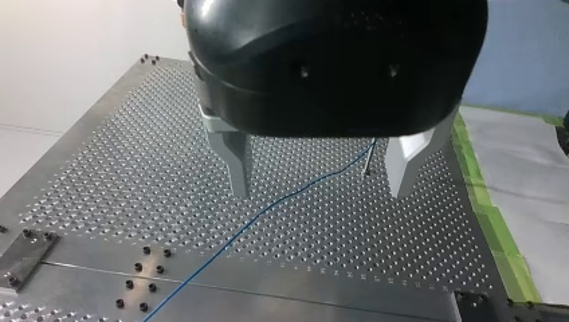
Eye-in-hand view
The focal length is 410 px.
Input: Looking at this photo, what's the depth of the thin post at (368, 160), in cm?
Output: Around 79.1 cm.
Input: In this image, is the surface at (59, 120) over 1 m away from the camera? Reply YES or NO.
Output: YES.
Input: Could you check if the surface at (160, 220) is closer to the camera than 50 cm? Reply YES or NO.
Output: NO.
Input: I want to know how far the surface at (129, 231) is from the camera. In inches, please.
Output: About 24.3 in.
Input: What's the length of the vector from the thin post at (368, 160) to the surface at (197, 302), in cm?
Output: Approximately 42.2 cm.
